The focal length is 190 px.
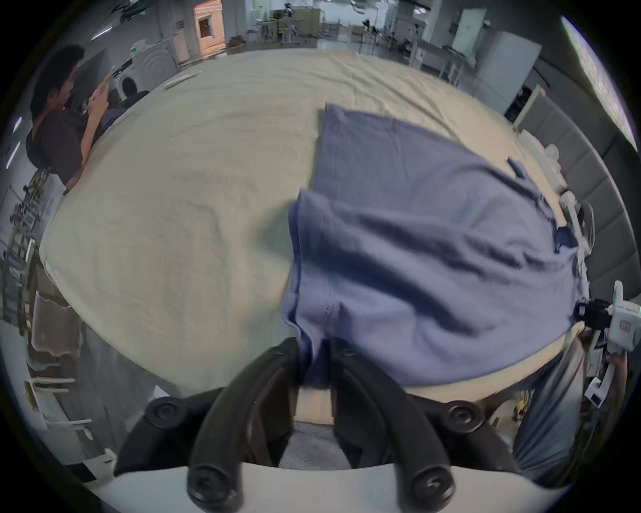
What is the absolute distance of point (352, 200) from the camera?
15.1cm

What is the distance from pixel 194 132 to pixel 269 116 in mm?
105

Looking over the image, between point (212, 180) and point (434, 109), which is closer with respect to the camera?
point (212, 180)

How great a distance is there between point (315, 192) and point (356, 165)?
0.055 meters

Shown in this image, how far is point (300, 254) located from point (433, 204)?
137mm

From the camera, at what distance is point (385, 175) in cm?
16.6

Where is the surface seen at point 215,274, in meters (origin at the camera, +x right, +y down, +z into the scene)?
(-0.075, 0.012, 0.122)

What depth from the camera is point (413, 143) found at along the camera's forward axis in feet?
0.622

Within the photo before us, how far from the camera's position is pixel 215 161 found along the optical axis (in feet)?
0.510

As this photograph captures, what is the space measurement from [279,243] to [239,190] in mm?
63

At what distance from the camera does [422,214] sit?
15.4cm

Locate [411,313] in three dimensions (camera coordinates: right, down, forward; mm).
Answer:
(68, 42, 127)

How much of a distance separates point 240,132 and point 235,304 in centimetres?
18.7

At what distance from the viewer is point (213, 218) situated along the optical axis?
133 millimetres

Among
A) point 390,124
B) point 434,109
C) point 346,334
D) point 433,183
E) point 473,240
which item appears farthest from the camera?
point 434,109

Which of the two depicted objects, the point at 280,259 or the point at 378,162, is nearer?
the point at 280,259

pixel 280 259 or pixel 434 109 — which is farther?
pixel 434 109

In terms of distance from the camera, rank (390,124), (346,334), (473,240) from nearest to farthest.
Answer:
1. (346,334)
2. (473,240)
3. (390,124)

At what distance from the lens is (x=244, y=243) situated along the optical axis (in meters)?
0.128

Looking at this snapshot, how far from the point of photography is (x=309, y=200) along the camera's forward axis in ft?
0.439

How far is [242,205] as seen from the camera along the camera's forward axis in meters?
0.138

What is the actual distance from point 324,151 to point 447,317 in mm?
187

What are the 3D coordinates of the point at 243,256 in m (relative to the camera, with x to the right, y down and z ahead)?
(-0.053, 0.000, 0.125)
